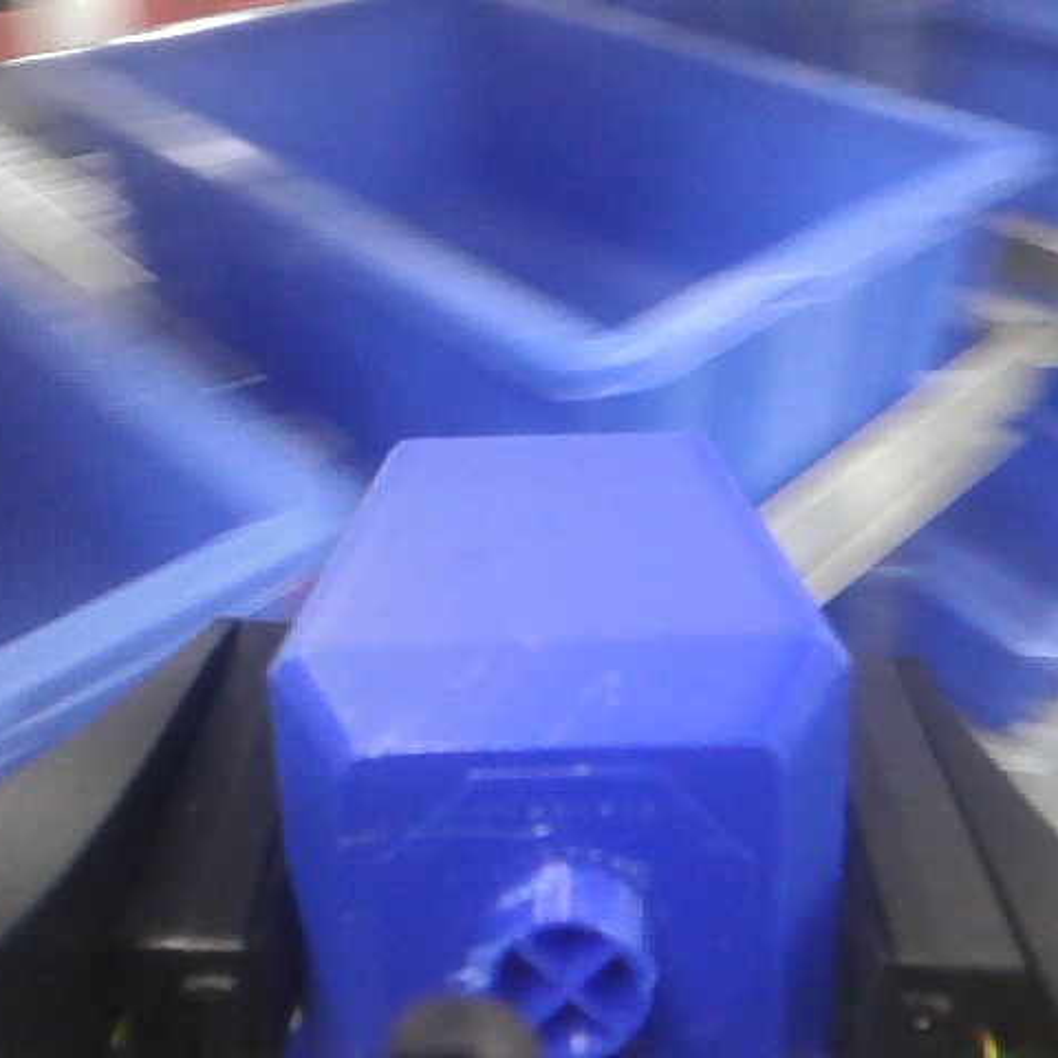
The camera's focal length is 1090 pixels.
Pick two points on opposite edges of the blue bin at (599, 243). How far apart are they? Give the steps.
Actual span ≈ 46.0 cm
Opposite edges: (132, 195), (956, 281)
Span in pixels = √((956 - 132)² + (281 - 195)²) = 828 px
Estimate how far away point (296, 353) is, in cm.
57.4
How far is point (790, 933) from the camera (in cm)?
8.3
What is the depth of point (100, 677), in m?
0.28
